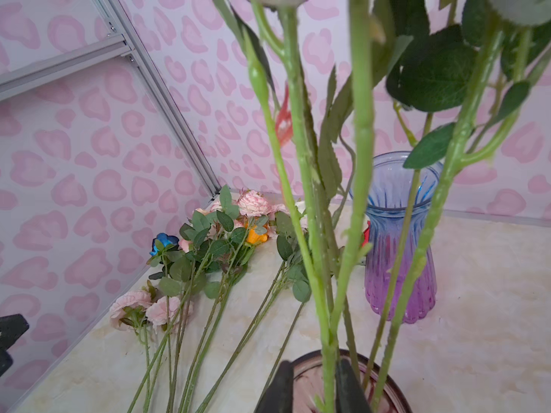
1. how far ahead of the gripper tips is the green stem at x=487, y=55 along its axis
4.8 centimetres
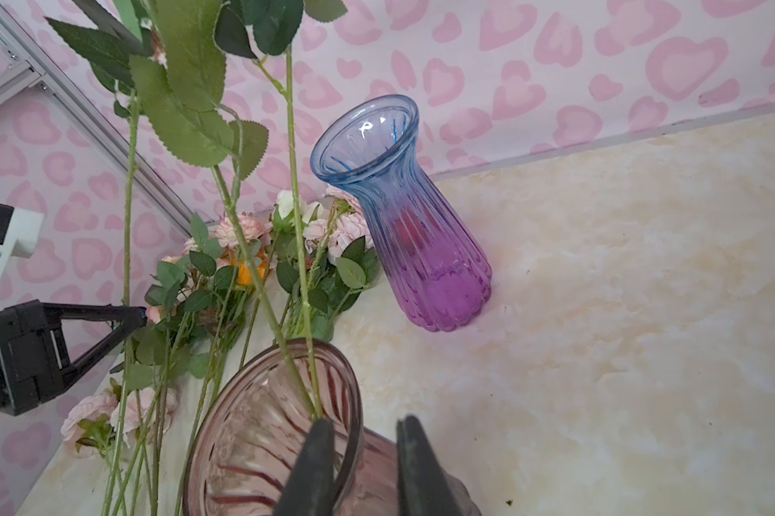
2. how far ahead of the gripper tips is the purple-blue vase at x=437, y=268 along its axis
25.3 centimetres
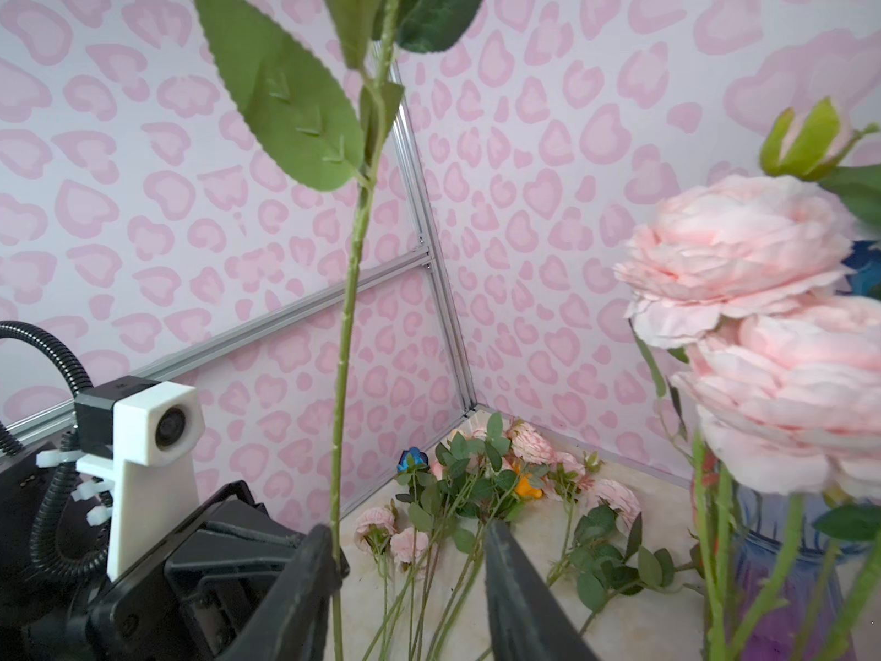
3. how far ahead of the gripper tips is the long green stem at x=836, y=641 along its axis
2.7 centimetres
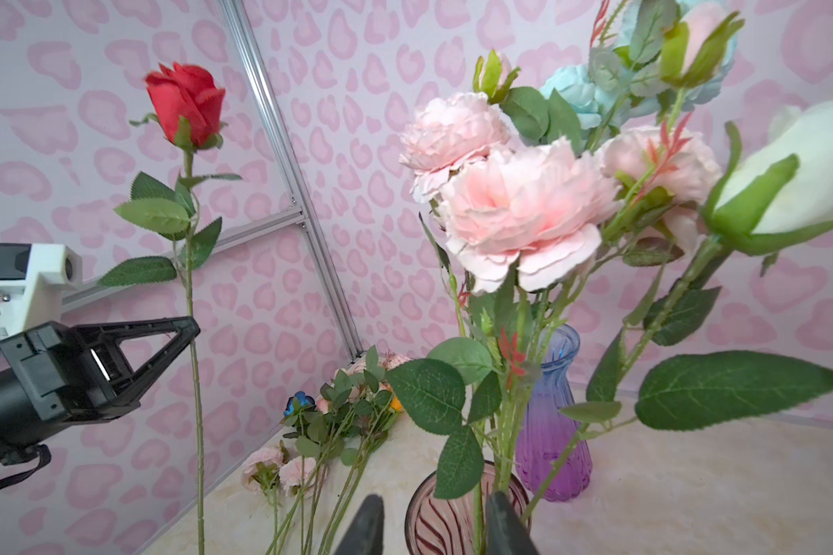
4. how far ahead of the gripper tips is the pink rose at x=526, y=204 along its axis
7.3 centimetres
